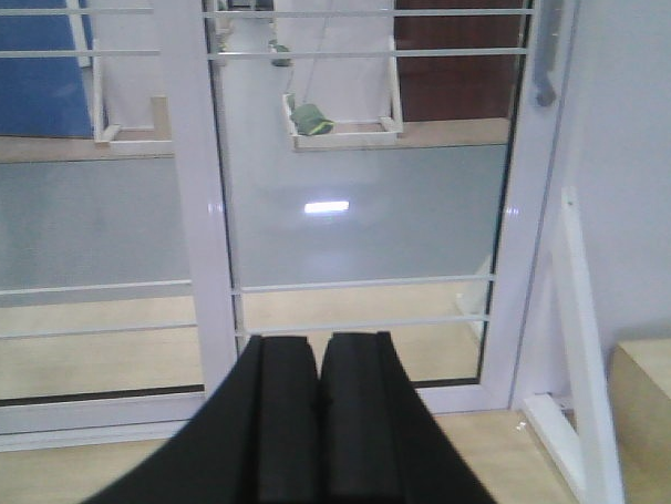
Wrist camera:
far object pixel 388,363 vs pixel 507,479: Pixel 507,479
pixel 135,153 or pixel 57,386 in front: Pixel 135,153
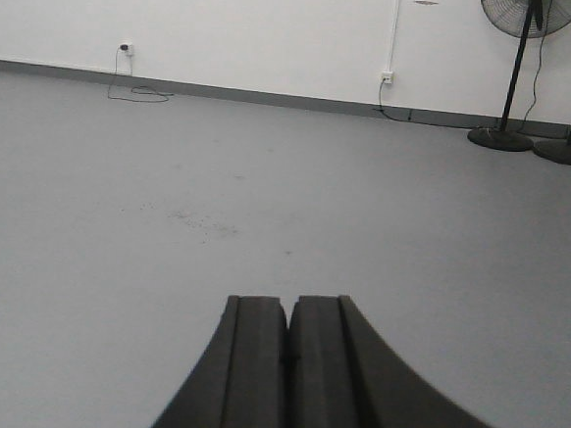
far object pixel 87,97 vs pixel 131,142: Pixel 87,97
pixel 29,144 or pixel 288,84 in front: Pixel 29,144
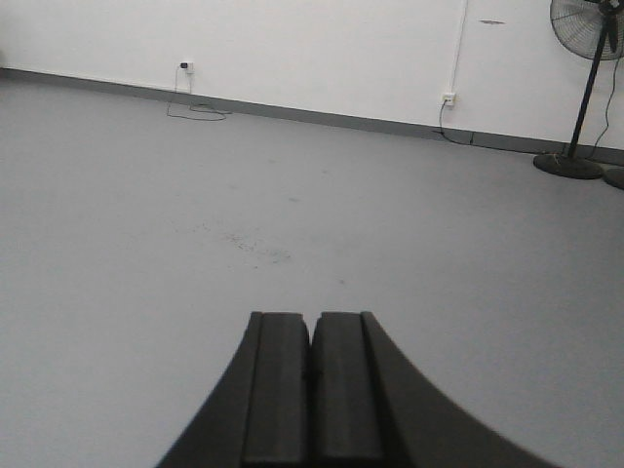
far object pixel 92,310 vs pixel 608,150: Pixel 608,150
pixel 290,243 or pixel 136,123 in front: Pixel 290,243
